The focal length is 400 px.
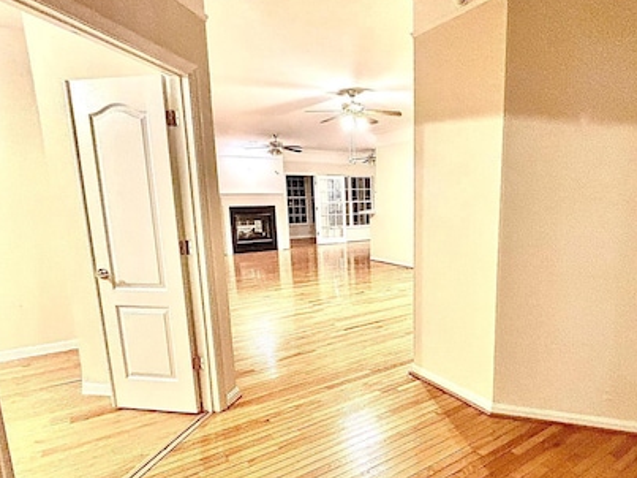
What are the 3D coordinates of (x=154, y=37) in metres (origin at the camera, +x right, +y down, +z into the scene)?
(-0.78, -1.00, 2.32)

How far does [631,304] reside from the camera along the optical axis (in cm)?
192

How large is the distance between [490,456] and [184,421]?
192cm

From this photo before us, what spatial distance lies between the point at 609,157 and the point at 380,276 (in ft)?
17.3

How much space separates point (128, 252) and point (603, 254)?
2.86 m

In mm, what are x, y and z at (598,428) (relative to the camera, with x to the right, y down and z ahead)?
(1685, 1137, 2008)

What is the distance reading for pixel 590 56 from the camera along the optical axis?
195 centimetres

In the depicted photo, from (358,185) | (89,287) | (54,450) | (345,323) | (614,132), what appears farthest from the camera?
(358,185)

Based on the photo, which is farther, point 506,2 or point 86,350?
point 86,350

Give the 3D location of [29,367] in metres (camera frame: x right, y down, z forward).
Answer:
(-2.44, 1.16, 3.87)

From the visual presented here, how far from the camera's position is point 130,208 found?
8.94 feet

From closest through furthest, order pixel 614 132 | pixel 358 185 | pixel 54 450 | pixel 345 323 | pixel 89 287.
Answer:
pixel 614 132, pixel 54 450, pixel 89 287, pixel 345 323, pixel 358 185

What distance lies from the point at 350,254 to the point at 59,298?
21.3 feet

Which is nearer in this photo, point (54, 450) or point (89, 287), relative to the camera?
point (54, 450)

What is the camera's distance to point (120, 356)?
9.48ft

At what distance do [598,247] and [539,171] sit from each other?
21.3 inches

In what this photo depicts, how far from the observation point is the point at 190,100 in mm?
2554

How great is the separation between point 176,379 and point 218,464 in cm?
76

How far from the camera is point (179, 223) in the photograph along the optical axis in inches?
104

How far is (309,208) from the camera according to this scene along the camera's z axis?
44.8ft

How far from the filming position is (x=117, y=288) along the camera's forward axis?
2.81 m

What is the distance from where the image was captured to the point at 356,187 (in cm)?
1223

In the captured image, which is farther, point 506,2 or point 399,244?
point 399,244
